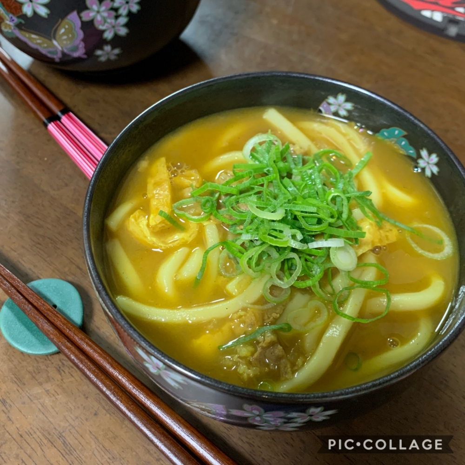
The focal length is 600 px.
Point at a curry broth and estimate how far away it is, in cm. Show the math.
Location: (393, 255)
Opposite edges: (108, 230), (457, 267)
Span in the image = sqrt((457 - 108)^2 + (267 - 230)^2) = 351 px
Actual span: about 13.3 cm
Depth = focal length * actual span / span in the image = 600 * 13.3 / 351 = 22.7 cm
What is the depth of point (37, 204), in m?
0.258
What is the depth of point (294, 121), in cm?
26.5
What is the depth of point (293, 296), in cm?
21.6
